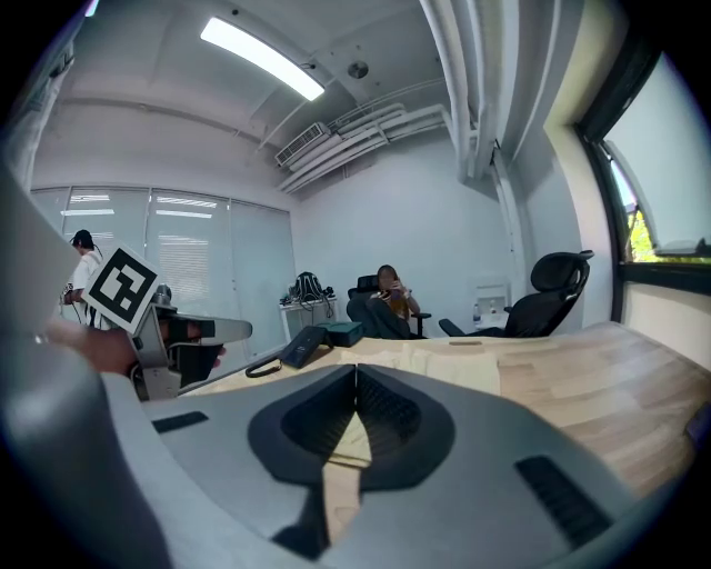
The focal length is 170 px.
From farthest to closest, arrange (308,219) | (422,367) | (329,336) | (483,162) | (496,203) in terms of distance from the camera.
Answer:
1. (308,219)
2. (496,203)
3. (483,162)
4. (329,336)
5. (422,367)

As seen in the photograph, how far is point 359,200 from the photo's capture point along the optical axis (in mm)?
2312

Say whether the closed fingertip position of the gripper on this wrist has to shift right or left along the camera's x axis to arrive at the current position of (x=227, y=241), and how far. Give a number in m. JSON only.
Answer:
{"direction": "left", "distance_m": 1.763}

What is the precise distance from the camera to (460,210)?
1637mm

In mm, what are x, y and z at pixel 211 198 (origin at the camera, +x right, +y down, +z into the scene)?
(-1981, -1163, 1758)

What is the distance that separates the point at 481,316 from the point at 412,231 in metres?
1.217

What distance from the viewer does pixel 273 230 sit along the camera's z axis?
258.5 centimetres

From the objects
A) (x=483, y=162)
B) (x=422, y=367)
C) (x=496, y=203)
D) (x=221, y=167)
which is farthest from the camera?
(x=221, y=167)

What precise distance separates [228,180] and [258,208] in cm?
63.7

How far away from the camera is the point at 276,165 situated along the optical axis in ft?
8.387

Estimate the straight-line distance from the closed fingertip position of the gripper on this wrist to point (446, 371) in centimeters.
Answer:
38.6

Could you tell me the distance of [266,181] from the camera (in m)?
2.423

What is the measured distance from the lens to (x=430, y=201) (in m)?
1.807

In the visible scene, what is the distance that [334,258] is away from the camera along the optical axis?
2557 millimetres

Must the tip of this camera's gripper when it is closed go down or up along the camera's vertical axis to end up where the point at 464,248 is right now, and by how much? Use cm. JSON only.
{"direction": "up", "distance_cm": 42.9}

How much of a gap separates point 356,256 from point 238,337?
2.242m

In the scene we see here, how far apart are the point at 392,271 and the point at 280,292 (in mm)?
1901

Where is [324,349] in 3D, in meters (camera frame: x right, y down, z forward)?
(-0.124, 0.282, 0.667)

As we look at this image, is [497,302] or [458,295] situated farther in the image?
[458,295]

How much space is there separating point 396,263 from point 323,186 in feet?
6.199

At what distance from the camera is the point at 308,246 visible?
2.834m

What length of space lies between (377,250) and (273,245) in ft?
5.541

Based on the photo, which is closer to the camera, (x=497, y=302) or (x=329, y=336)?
(x=329, y=336)

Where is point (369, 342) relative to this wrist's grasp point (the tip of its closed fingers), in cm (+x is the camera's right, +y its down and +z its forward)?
(7.0, 20.6, 58.5)

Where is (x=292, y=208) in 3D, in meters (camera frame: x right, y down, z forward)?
(-1.158, -1.382, 2.882)

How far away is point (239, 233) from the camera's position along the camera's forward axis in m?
2.117

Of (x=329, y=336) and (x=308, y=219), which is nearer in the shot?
(x=329, y=336)
